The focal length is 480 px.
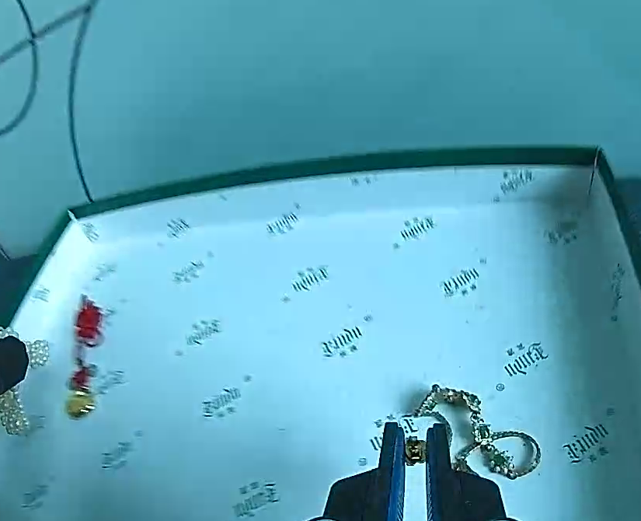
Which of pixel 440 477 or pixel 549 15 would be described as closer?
pixel 440 477

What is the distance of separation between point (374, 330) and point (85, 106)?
25.4 centimetres

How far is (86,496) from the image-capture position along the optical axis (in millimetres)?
187

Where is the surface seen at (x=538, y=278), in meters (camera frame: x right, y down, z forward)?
(0.097, 0.007, 0.199)

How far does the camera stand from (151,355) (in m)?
0.233

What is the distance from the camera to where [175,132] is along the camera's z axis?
303mm

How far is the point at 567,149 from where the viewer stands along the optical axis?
206 mm

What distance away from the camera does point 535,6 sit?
210 mm

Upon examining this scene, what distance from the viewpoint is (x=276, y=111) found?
285 millimetres

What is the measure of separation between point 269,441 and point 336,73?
197 millimetres

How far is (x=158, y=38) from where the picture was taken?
25.6 cm

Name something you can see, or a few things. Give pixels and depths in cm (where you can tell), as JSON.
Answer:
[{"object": "gold chain bracelet", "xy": [494, 442]}, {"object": "lid", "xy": [339, 286], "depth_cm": 22.8}, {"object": "pale wall panel", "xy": [416, 14], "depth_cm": 22.8}, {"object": "small gold charm", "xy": [78, 404], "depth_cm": 22.3}, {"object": "red tassel", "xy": [88, 321], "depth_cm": 25.3}]

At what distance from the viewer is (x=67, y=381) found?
0.239 metres

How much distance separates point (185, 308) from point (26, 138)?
0.702 feet

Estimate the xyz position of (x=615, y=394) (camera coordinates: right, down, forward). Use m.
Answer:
(0.111, 0.049, 0.151)

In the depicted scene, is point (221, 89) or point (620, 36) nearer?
point (620, 36)

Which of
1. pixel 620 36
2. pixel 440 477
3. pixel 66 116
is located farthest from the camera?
pixel 66 116

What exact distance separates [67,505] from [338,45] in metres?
0.273
